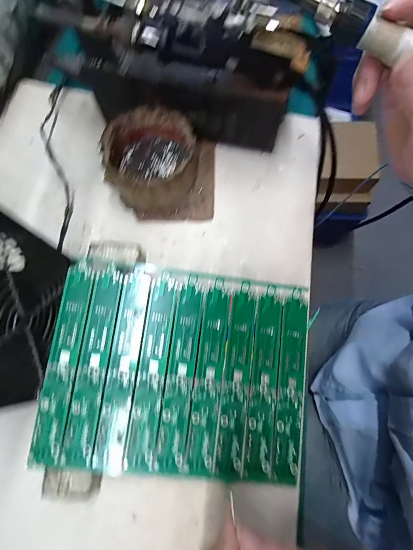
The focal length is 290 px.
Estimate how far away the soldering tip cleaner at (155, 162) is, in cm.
27.8
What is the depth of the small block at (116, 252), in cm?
26.5
